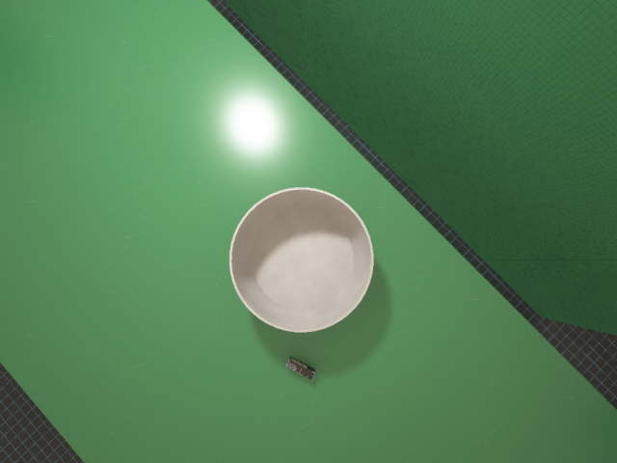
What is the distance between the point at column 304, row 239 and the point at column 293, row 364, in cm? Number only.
24.1
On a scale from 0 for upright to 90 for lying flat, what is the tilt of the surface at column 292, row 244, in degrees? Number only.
90
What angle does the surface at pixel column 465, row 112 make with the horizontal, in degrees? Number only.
90
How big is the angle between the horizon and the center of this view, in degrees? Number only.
85
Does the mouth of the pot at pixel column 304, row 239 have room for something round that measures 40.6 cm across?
No.
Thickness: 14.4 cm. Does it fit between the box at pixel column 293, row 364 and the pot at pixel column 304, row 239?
No.
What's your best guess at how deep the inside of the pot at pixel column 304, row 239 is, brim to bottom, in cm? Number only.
9.7
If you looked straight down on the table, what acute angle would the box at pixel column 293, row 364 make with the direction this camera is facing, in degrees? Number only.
58
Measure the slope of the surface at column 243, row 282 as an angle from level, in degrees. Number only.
82
